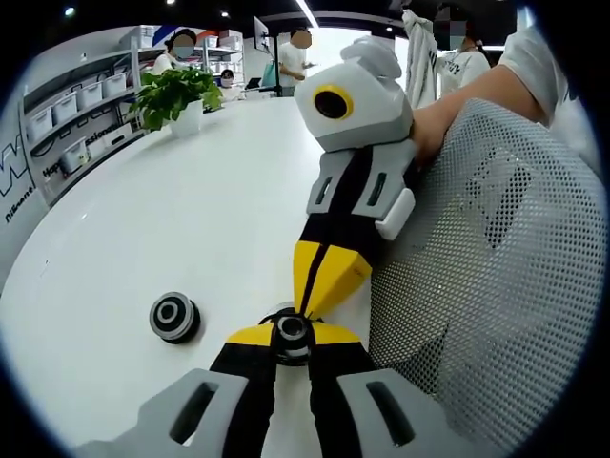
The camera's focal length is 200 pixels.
> From where this photo was taken, how far away is pixel [395, 177], in inches? Format: JSON
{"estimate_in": 4.3}
> From where this photo was taken, how far away is pixel [173, 342], in inches? Format: JSON
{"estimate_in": 4.5}
> From where this photo was taken, how far away is pixel [383, 235], in inches? Format: JSON
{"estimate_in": 4.3}
> From where this photo was taken, how far away is pixel [265, 188], in inches? Format: JSON
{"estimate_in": 11.2}
